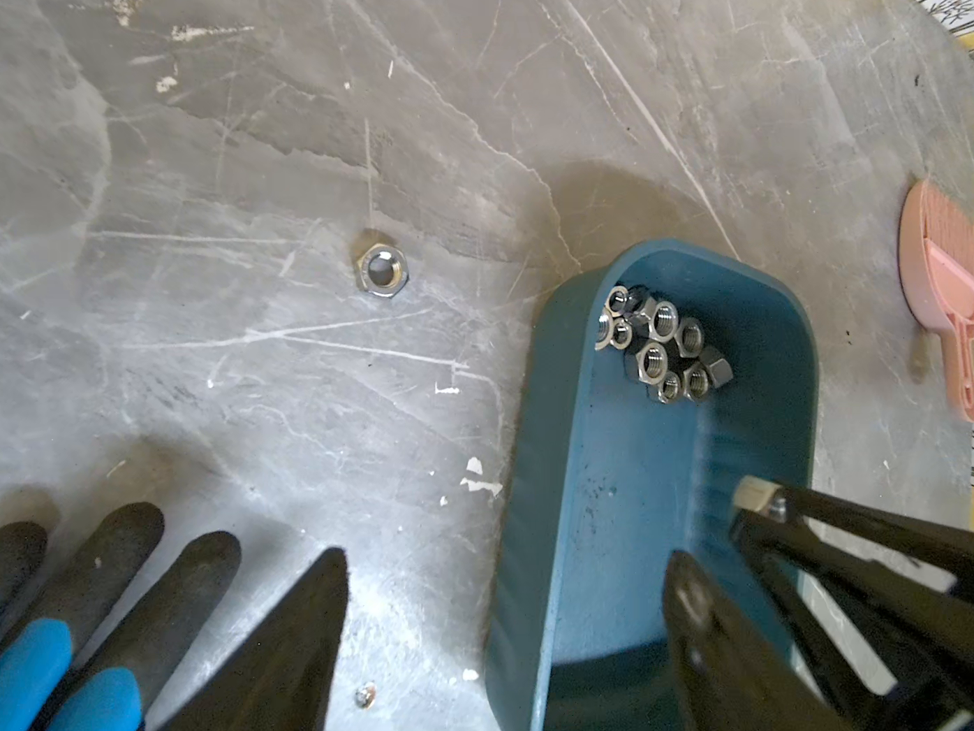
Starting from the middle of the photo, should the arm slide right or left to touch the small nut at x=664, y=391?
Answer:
right
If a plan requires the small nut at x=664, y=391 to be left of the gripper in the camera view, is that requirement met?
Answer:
no
